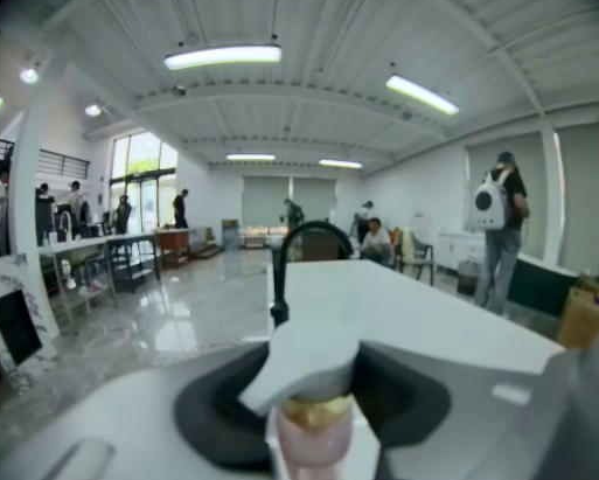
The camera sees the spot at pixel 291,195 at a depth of 508 centimeters.
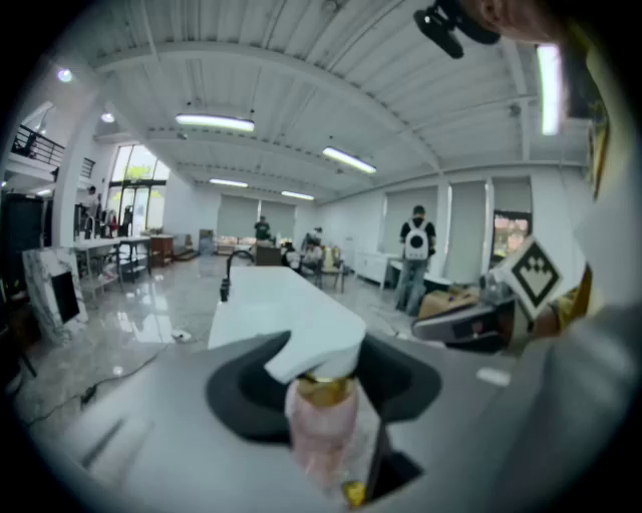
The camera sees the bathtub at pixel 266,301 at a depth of 171 centimeters.
